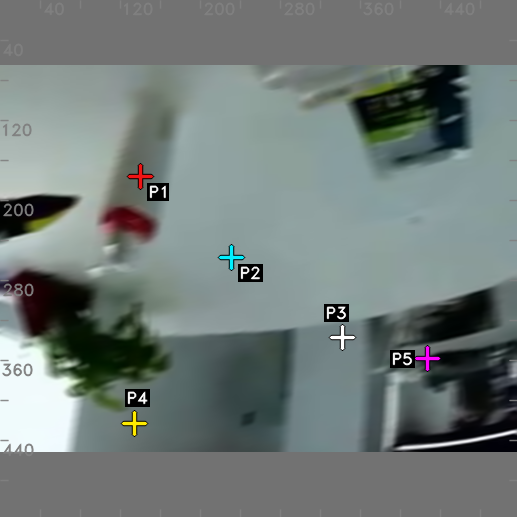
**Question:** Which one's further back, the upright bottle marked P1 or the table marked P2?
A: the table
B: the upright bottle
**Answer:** A

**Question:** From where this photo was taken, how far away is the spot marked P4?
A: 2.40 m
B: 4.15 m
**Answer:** A

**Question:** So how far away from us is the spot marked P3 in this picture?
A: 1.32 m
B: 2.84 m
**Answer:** B

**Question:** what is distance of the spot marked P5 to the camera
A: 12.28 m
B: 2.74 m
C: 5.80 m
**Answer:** B

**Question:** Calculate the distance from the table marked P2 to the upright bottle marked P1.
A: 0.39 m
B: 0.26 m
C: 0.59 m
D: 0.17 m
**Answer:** A

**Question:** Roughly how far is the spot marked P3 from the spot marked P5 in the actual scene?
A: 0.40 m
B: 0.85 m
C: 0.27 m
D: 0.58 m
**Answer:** B

